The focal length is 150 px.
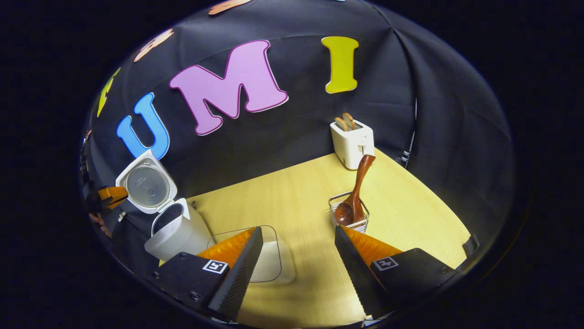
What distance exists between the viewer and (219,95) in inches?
14.93

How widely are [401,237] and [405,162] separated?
24.01 inches

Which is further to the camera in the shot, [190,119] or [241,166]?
[241,166]

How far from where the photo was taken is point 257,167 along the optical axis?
2.199ft

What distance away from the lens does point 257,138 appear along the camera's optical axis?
1.832 feet

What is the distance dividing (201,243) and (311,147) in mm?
616

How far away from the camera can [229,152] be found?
1.856ft

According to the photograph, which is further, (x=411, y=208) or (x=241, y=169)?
(x=241, y=169)

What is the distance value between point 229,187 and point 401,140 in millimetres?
955

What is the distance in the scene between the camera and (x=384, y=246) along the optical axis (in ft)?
0.281

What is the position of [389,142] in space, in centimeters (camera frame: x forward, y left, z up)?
(64.8, -50.9, 15.8)

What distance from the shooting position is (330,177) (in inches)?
22.45

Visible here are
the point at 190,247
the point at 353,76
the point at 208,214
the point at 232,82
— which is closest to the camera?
the point at 190,247

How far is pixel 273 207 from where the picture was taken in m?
0.517

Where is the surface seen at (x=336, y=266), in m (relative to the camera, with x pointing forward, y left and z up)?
(0.268, -0.105, -0.263)

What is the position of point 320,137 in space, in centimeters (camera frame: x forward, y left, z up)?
(64.9, -12.5, 16.2)

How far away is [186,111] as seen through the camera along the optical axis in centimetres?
37.1

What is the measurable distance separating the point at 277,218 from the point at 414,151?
750mm

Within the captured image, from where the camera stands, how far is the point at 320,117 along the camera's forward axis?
575 millimetres

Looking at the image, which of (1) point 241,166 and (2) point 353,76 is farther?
(1) point 241,166

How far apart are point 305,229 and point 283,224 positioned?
80 millimetres

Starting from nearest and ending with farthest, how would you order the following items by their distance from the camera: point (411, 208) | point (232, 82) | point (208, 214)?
point (411, 208) → point (232, 82) → point (208, 214)

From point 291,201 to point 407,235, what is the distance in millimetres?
406
